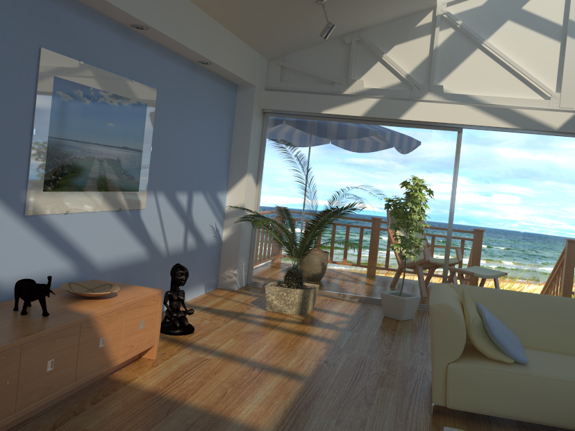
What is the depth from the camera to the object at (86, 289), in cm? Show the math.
Edges: (59, 288), (120, 288)
Real span parallel to the image plane ≈ 35.5 cm
Apparent span = 120 - 59 = 61 px
Focal length ≈ 620 px
Distance = focal length × real span / apparent span = 620 × 35.5 / 61 = 360.8 cm
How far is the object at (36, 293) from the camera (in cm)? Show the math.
Edges: (14, 294), (54, 294)
Real span parallel to the image plane ≈ 19.9 cm
Apparent span = 54 - 14 = 40 px
Distance = focal length × real span / apparent span = 620 × 19.9 / 40 = 308.4 cm
